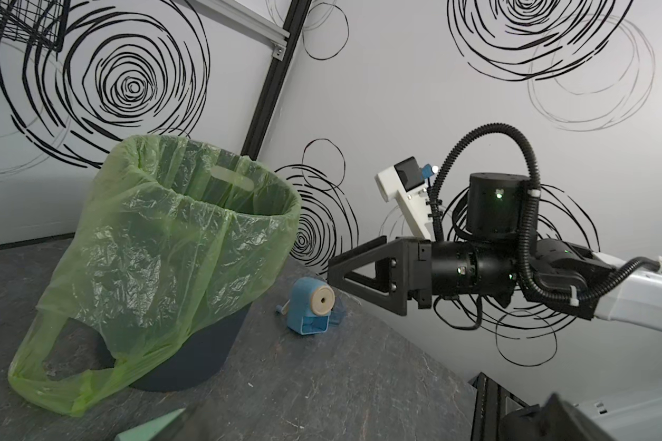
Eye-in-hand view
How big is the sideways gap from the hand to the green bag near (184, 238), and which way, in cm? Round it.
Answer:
left 18 centimetres
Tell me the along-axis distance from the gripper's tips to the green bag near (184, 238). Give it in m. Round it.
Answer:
0.22 metres
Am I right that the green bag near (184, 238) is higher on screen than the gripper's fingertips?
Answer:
yes
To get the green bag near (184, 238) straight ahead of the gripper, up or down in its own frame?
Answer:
down
